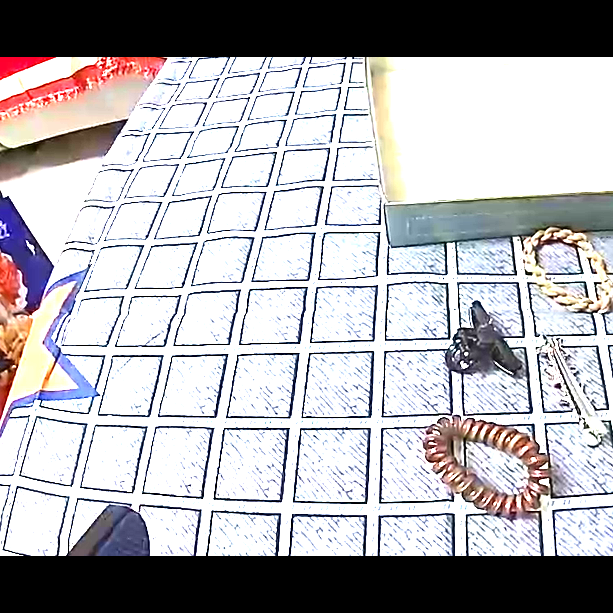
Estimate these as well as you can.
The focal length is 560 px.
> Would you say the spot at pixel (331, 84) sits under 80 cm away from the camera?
Yes.
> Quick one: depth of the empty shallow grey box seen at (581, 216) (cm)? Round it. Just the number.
29
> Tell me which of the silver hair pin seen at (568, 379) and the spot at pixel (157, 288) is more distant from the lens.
spot at pixel (157, 288)
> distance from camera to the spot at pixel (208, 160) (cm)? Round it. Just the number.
41
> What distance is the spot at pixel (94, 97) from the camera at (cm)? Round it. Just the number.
118
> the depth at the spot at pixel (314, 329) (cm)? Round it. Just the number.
30
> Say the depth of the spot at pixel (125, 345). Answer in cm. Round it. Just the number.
32
